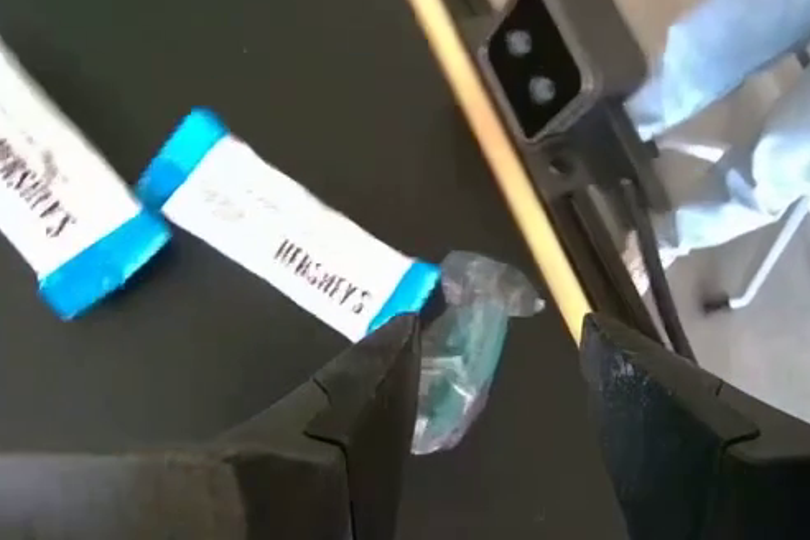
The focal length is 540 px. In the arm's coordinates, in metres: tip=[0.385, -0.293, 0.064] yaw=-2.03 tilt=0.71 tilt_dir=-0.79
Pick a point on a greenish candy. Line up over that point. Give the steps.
Greenish candy: pixel (458, 358)
Spot straight below the gripper: (444, 366)
Offset right in the image ≈ 0.004 m
Offset up in the image ≈ 0.002 m
Image right, in the arm's axes = (cos(yaw), sin(yaw)) = (cos(-2.03), sin(-2.03)) = (-0.443, -0.896)
Image up, in the arm's axes = (-sin(yaw), cos(yaw)) = (0.896, -0.443)
Move = offset right × image right + offset up × image up = 0.004 × (-0.443, -0.896) + 0.002 × (0.896, -0.443) = (0.000, -0.004) m
Goal = tip + move = (0.385, -0.293) + (0.000, -0.004) = (0.385, -0.297) m
Length of the move = √(0.000² + (-0.004)²) = 0.004 m
Lined up before moving (within 0.02 m)? 0.004 < 0.02, so yes
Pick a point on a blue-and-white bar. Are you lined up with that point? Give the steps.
Blue-and-white bar: pixel (293, 251)
Spot straight below the gripper: (444, 366)
Offset right in the image ≈ -0.046 m
Offset up in the image ≈ 0.033 m
Image right, in the arm's axes = (cos(yaw), sin(yaw)) = (cos(-2.03), sin(-2.03)) = (-0.443, -0.896)
Image up, in the arm's axes = (-sin(yaw), cos(yaw)) = (0.896, -0.443)
Move = offset right × image right + offset up × image up = -0.046 × (-0.443, -0.896) + 0.033 × (0.896, -0.443) = (0.050, 0.027) m
Goal = tip + move = (0.385, -0.293) + (0.050, 0.027) = (0.435, -0.266) m
Length of the move = √(0.050² + 0.027²) = 0.057 m
Lined up (within 0.02 m)? 0.057 ≥ 0.02, so no
